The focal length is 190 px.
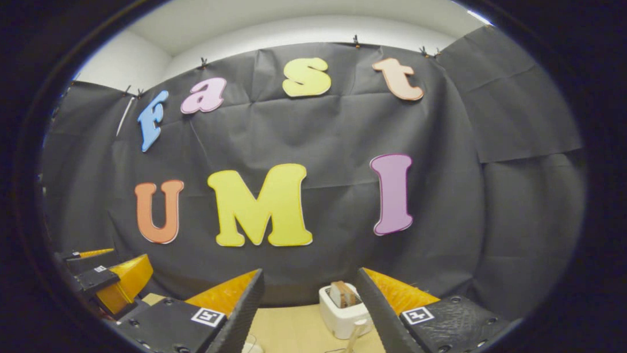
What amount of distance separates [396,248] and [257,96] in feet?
2.84

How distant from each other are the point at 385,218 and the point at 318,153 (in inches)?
13.30

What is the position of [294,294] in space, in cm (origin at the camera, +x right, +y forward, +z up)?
(-6.6, 56.0, -47.8)

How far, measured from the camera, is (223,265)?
559 millimetres

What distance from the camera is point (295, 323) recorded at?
49.1 cm

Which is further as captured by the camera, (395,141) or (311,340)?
(395,141)

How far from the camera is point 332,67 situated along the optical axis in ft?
2.41

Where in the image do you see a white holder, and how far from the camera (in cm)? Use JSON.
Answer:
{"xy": [341, 319], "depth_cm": 35.4}

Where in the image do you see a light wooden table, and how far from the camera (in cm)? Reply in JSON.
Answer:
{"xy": [292, 339], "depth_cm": 38.9}

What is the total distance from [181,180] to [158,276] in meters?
0.53

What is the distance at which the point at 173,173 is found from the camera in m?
0.64

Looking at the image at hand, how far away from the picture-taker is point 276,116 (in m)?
0.68

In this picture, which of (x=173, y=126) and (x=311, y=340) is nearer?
(x=311, y=340)

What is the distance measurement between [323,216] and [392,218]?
24.1 cm

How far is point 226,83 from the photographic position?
727 millimetres

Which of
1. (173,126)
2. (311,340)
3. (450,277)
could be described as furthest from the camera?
(173,126)

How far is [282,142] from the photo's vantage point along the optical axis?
65.7 cm

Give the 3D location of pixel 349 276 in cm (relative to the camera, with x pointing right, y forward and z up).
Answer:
(13.2, 57.7, -39.4)

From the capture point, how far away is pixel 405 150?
2.072 feet
